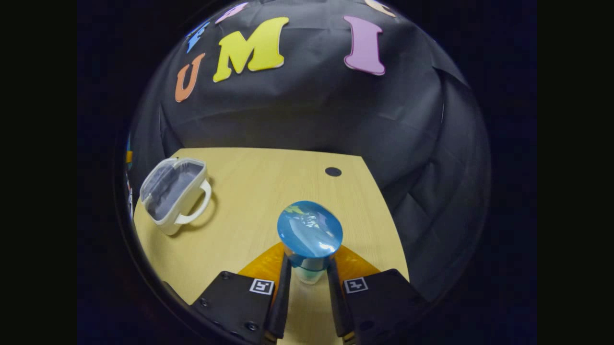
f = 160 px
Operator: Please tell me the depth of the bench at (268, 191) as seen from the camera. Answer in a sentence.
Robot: The estimated depth of the bench at (268, 191) from the camera is 42.0cm.
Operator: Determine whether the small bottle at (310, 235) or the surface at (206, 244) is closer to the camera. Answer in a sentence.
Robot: The nearer to the camera, of the small bottle at (310, 235) and the surface at (206, 244), is the small bottle at (310, 235).
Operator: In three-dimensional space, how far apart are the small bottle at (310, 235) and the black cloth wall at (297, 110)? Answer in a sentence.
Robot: The segment joining the small bottle at (310, 235) and the black cloth wall at (297, 110) has a length of 56.9cm.
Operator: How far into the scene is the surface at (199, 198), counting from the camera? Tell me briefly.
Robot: The surface at (199, 198) sits 35.9cm from the camera.
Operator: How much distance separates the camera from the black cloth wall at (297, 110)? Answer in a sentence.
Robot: Measured from the camera, the black cloth wall at (297, 110) is 53.9cm away.
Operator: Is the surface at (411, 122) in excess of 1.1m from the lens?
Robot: no
